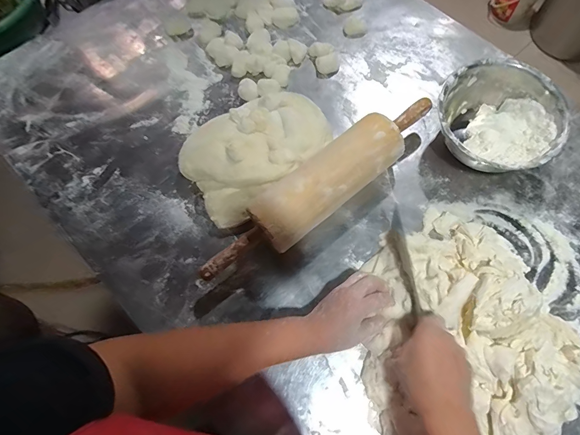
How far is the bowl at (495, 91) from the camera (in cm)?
52.5
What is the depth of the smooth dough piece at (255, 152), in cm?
51.6
